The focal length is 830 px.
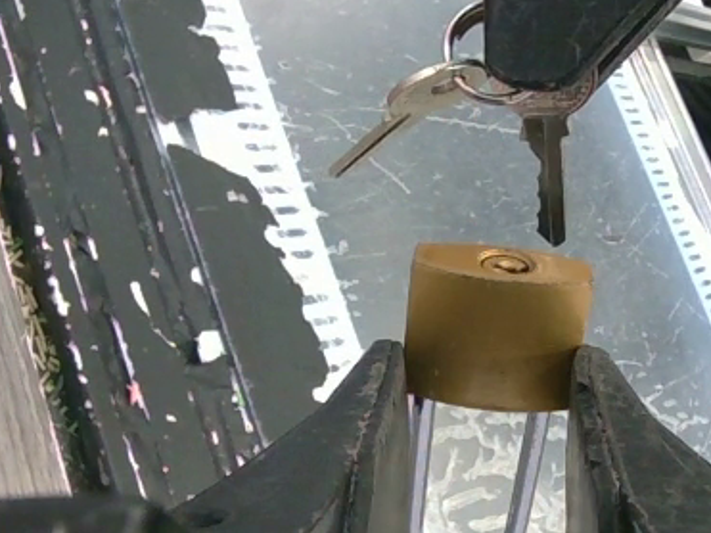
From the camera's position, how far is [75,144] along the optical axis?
0.35 m

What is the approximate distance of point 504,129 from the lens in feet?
1.74

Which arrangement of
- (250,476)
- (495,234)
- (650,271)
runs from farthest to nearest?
1. (650,271)
2. (495,234)
3. (250,476)

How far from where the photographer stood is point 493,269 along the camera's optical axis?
0.438ft

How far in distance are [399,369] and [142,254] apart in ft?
0.78

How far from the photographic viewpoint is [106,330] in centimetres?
33.0

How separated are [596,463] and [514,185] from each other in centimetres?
43.6

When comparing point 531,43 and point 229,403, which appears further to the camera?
point 229,403

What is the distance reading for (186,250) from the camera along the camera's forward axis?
0.36 meters

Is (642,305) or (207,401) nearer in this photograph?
(207,401)

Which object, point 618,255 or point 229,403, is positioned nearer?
point 229,403

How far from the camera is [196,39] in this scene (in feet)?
1.33

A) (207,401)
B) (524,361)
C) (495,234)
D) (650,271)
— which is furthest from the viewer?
(650,271)

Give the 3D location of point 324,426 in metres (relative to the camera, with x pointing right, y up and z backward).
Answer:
(-0.003, -0.020, -0.105)

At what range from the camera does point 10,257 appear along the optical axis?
0.33 meters

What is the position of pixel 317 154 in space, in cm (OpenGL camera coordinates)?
(-1.7, 5.6, -42.4)

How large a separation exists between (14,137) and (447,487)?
0.771 ft

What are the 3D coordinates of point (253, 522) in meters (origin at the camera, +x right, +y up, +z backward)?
(-0.009, -0.022, -0.075)

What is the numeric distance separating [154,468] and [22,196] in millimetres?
113

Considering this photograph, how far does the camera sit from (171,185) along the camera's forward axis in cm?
37.0

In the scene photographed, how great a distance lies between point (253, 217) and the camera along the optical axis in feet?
1.26

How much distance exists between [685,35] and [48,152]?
24.69 inches

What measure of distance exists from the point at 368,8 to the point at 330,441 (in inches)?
17.06
